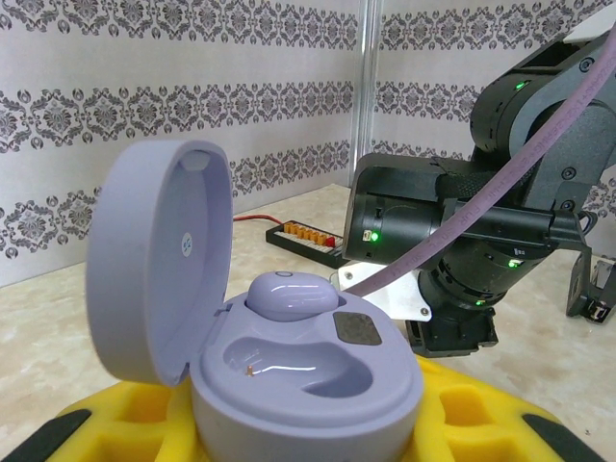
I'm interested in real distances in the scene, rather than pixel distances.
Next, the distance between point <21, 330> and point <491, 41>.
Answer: 845 mm
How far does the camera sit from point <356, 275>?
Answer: 291 mm
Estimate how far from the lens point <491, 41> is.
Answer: 687 mm
